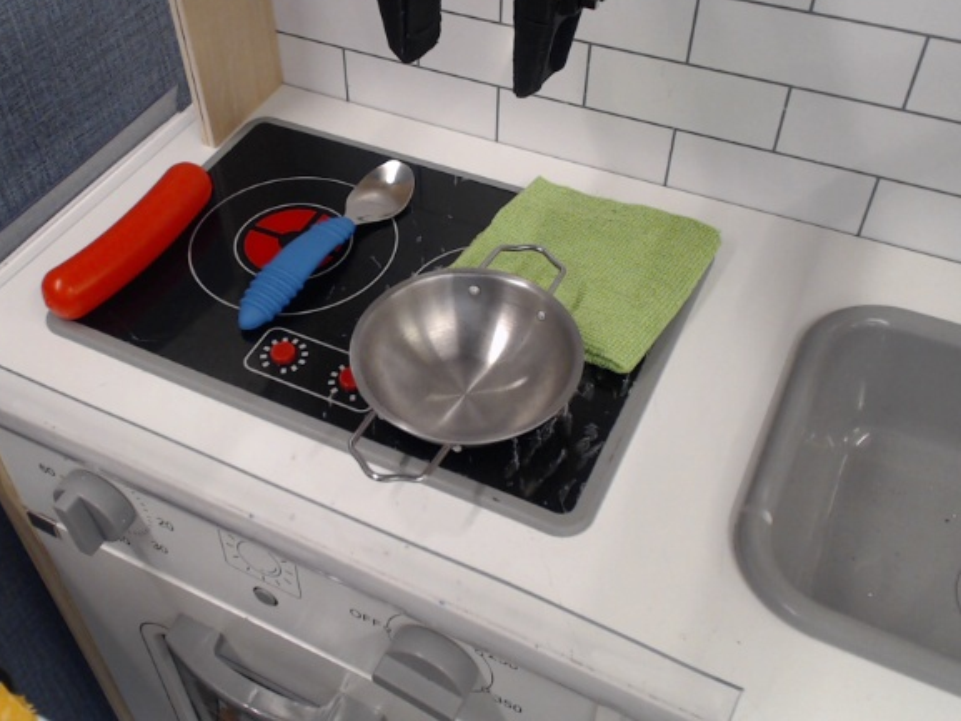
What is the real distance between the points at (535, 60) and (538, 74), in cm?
0.6
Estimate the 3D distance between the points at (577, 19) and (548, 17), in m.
0.026
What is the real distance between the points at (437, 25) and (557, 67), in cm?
5.7
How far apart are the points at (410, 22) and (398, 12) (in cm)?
0.9
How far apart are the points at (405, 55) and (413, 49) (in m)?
0.006
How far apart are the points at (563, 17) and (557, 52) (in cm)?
2.8
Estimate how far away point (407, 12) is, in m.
0.396
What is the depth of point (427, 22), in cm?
41.1
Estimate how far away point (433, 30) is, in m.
0.418
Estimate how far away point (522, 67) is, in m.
0.377
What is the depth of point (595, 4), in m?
0.357
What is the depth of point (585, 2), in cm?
35.5
